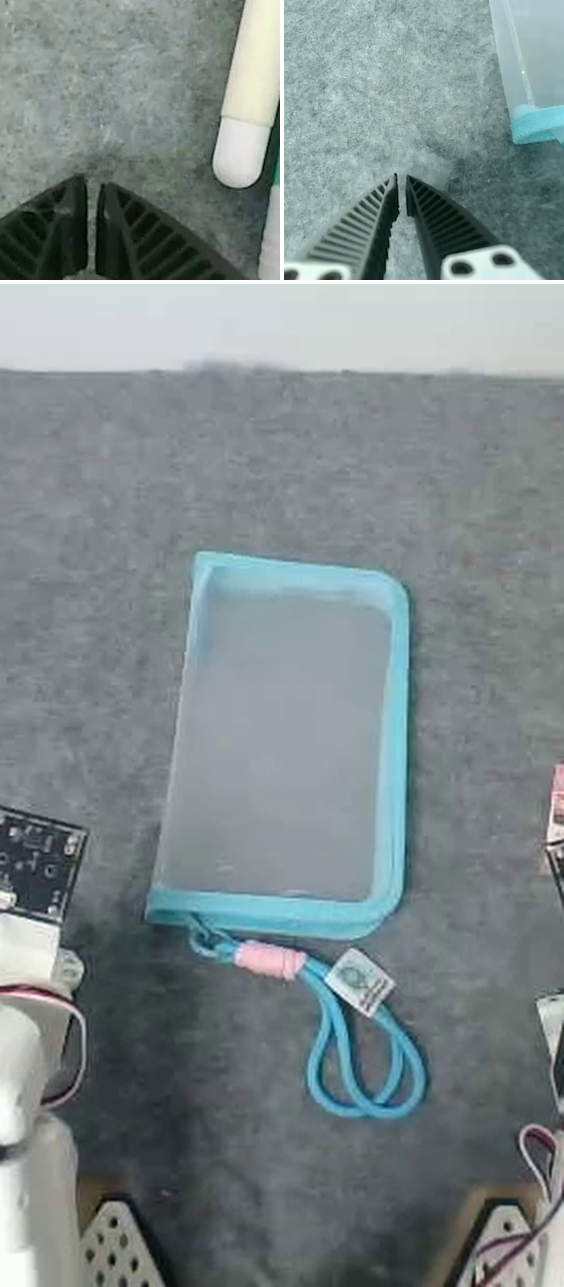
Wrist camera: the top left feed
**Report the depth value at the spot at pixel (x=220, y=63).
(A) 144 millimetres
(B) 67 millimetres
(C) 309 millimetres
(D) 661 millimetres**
A

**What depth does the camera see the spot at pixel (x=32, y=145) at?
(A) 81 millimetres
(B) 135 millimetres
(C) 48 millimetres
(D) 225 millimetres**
B

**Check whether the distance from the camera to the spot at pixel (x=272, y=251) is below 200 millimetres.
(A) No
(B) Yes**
B

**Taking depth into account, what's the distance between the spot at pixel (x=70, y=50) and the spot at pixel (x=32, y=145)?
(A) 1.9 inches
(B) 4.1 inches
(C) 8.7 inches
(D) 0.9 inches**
D

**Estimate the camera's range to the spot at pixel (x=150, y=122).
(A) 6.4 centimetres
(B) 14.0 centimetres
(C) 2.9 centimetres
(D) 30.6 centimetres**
B

